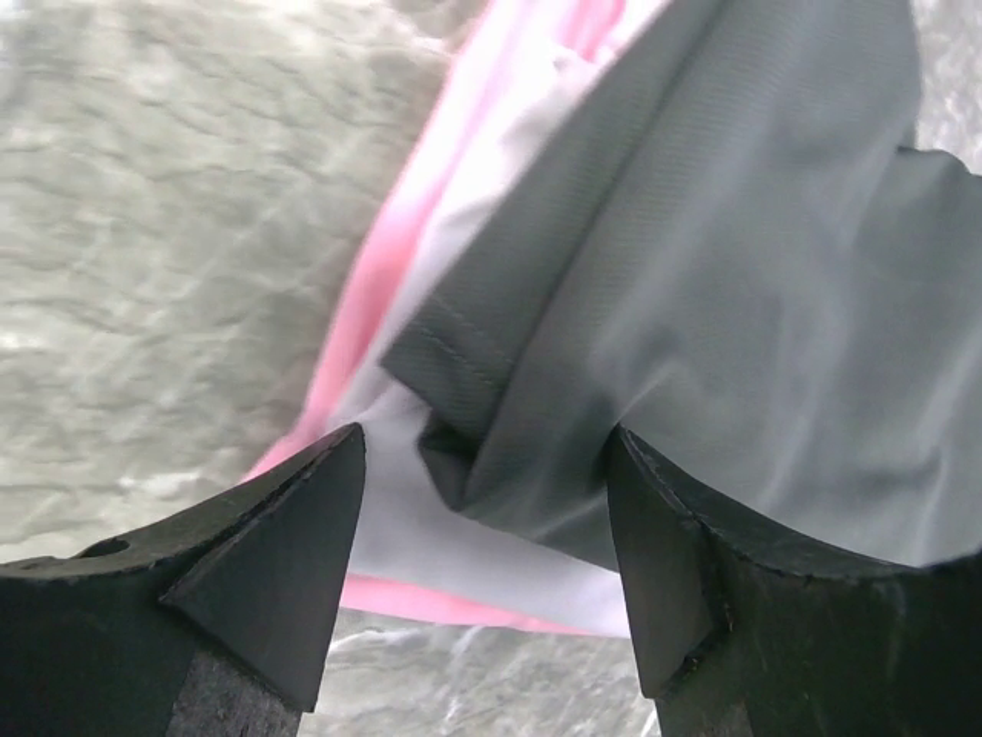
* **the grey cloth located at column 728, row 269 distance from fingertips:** 0.08 m.
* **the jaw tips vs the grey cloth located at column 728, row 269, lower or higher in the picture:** Lower.
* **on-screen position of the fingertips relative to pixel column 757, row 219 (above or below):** Below.
